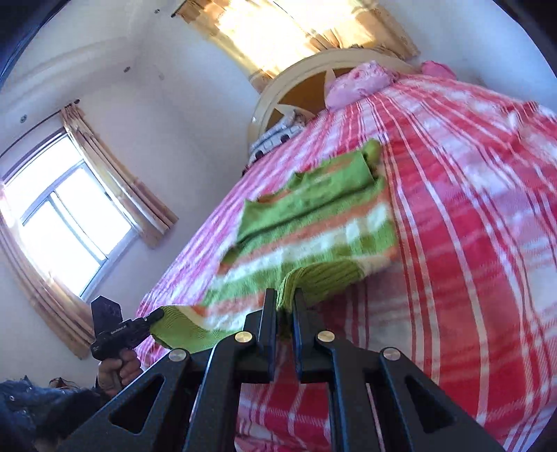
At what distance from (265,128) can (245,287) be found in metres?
1.995

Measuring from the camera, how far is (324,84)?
1466 millimetres

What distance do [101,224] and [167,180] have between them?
82.3cm

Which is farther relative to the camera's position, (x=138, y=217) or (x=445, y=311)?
(x=138, y=217)

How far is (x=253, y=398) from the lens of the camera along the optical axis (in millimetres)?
195

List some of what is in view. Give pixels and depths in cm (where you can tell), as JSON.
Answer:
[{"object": "plaid bed", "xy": [487, 243]}, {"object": "sweater", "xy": [313, 236], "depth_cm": 32.7}]

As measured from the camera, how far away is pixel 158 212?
1.719m

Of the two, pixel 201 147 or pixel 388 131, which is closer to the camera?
pixel 388 131

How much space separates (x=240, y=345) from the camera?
0.239 ft

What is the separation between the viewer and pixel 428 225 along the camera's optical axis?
0.194 m

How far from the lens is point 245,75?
5.340ft

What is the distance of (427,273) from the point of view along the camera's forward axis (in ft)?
0.543

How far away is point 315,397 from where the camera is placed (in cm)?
15.8

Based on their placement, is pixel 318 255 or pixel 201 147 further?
pixel 201 147

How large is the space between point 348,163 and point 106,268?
1.867m

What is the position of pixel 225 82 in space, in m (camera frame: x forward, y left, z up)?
(1.725, 0.569, 1.627)

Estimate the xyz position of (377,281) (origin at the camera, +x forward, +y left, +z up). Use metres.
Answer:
(0.201, -0.100, -0.043)

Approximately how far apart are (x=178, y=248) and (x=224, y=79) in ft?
5.906
